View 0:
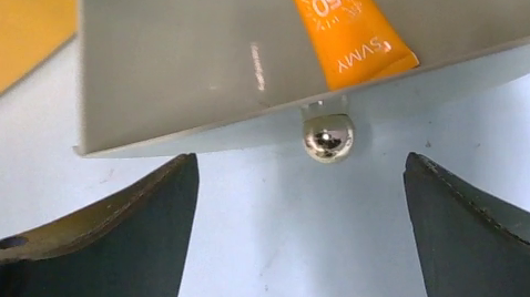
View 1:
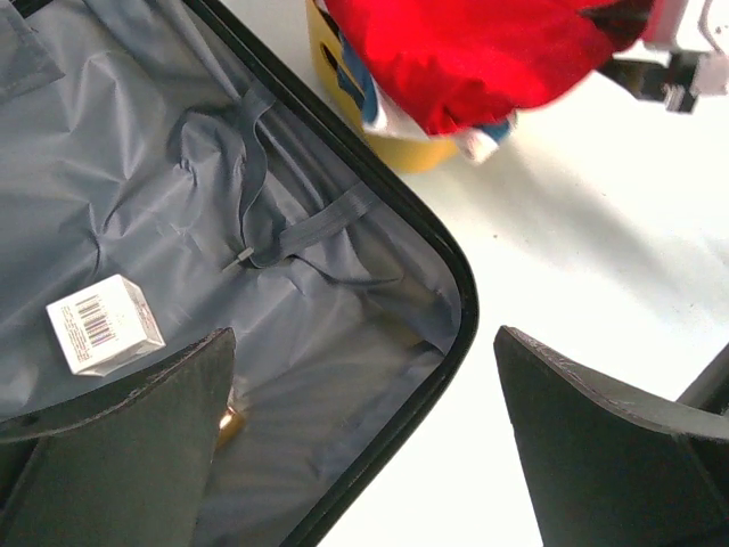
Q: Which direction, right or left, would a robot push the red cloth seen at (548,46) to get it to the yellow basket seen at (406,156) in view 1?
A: left
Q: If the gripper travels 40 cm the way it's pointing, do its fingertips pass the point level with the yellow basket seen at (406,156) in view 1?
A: Yes.
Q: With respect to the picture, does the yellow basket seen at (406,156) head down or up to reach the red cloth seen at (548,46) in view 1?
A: up
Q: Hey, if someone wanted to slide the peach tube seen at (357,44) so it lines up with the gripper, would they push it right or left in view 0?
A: left
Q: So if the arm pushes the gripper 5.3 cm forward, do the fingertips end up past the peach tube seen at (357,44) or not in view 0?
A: No.
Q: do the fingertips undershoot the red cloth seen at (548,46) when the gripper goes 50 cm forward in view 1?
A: No.
